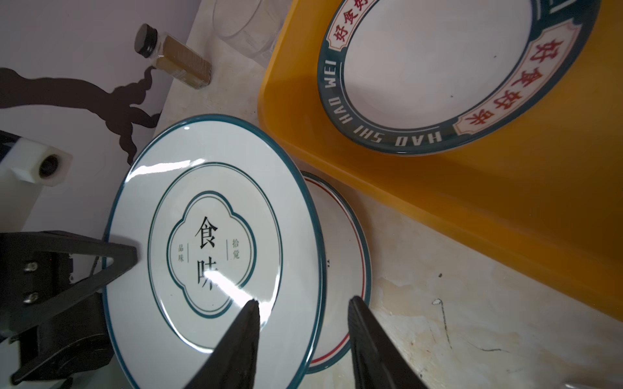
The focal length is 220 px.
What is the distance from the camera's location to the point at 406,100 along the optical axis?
0.201 m

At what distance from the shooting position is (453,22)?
188mm

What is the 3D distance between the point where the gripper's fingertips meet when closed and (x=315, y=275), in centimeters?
2.5

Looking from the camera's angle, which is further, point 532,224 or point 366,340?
point 532,224

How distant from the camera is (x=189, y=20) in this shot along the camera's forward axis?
20.12 inches

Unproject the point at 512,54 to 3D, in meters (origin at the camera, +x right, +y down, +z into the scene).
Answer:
(0.153, -0.089, 0.158)

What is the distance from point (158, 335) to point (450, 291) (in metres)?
0.241

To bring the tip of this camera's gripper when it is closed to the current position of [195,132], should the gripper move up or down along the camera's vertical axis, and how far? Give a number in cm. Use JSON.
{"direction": "up", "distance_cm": 8.7}

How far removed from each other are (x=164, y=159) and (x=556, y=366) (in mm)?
314

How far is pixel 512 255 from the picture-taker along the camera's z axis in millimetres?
112

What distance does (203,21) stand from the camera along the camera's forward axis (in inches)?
17.41

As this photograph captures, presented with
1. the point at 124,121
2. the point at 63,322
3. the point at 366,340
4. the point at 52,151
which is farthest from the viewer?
the point at 124,121

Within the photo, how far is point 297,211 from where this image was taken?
12.7cm

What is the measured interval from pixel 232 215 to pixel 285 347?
8.5cm

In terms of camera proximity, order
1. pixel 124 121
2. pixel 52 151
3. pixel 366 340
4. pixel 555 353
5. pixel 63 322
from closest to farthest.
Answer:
pixel 366 340, pixel 555 353, pixel 52 151, pixel 63 322, pixel 124 121

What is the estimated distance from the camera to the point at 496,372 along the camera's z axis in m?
0.162

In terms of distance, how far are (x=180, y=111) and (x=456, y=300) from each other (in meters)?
0.510

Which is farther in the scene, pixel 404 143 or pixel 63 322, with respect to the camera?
pixel 63 322

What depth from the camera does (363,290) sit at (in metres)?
0.203

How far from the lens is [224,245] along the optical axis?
16.1cm

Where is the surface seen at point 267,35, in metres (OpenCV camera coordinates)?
(-0.040, -0.157, 0.244)

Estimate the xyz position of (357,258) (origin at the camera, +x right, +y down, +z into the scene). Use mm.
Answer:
(55, 70, 224)

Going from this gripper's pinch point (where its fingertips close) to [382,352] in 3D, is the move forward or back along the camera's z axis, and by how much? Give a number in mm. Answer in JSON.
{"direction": "back", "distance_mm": 31}

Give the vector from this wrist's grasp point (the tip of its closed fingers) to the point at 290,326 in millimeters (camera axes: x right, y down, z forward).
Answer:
(-6, 25, 30)

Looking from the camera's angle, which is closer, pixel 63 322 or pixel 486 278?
pixel 486 278

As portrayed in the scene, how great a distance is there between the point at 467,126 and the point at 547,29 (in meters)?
0.073

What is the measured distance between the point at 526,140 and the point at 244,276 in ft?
0.747
